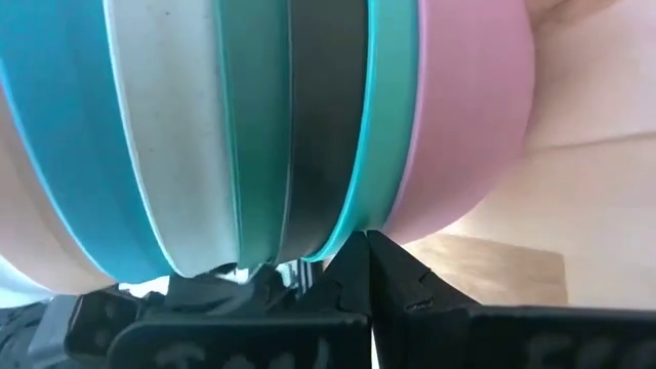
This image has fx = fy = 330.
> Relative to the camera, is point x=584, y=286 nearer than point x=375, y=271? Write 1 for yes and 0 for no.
0
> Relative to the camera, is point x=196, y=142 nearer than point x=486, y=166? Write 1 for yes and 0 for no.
1
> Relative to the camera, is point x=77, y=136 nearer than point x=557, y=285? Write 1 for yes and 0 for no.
1
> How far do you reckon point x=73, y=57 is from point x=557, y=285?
17.9 cm
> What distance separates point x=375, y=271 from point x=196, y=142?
5.3 cm
